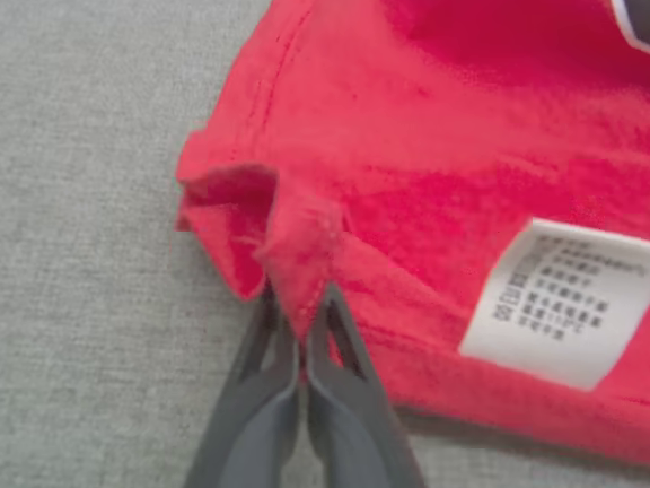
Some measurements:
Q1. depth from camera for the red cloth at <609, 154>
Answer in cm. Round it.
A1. 16cm, roughly.

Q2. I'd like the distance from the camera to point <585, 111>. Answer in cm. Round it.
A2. Roughly 18cm from the viewpoint.

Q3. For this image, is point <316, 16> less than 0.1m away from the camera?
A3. nope

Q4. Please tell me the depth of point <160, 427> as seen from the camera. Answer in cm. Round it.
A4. Somewhere near 11cm.

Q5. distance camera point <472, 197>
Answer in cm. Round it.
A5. 15cm.

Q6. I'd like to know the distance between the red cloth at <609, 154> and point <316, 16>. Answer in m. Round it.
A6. The distance is about 0.12m.

